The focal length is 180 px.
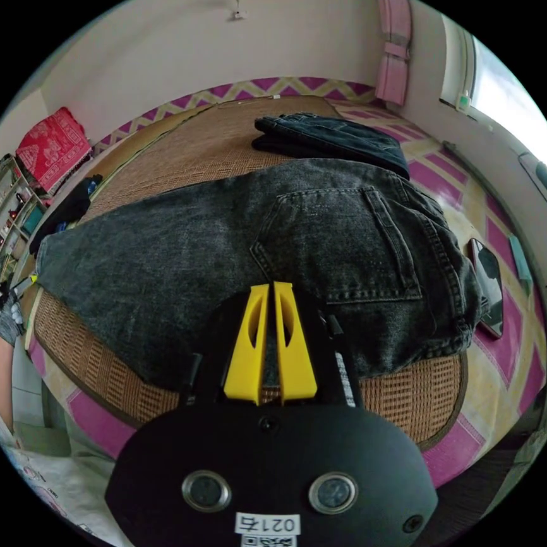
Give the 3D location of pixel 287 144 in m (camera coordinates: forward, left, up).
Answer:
(0.410, -0.037, 0.344)

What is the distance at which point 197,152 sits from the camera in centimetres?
55.3

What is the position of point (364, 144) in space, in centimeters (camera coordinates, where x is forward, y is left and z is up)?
(33.4, -21.5, 31.3)

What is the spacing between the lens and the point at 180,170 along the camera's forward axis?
1.563 feet

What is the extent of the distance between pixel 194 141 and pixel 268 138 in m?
0.462

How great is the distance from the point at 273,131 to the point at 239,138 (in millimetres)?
264

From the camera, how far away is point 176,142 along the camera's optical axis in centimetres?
70.8

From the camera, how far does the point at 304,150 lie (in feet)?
1.280

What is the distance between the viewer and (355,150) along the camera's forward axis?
32.5 centimetres

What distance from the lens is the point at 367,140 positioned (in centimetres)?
38.9

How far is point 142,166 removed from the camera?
0.600 metres

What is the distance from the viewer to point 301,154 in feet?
1.294
